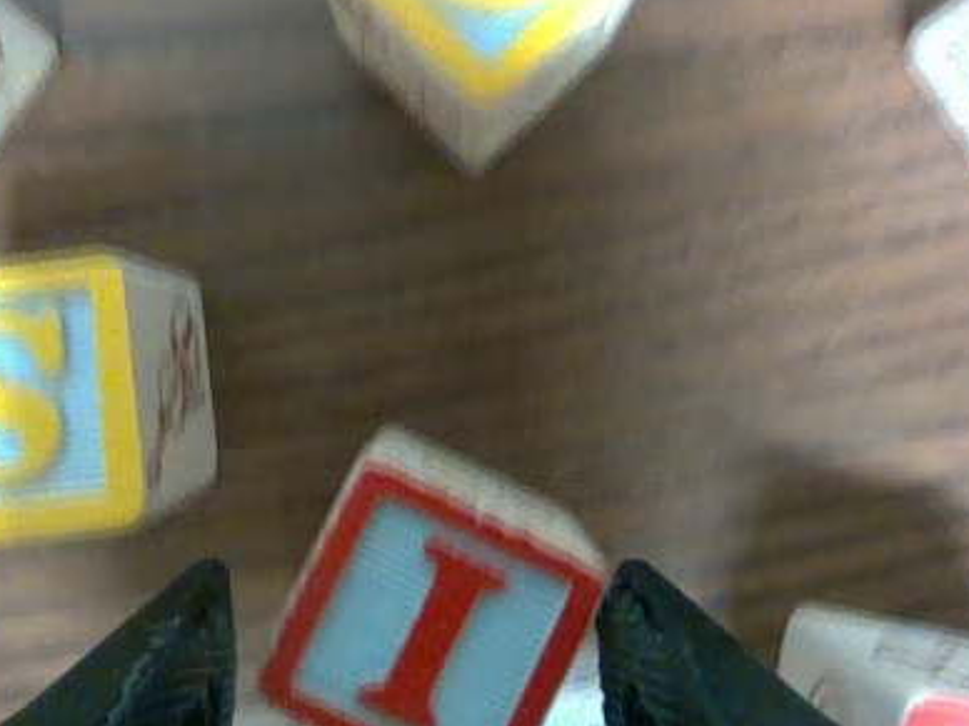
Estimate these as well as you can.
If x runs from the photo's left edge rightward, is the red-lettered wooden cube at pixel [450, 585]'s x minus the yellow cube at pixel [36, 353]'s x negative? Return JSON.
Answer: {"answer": "no"}
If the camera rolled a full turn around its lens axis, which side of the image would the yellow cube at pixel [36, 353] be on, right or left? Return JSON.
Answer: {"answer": "left"}
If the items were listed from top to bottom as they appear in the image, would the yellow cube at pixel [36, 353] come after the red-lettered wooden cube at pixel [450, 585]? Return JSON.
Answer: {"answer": "no"}
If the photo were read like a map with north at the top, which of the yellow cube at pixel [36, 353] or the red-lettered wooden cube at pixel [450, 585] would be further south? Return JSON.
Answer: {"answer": "the red-lettered wooden cube"}
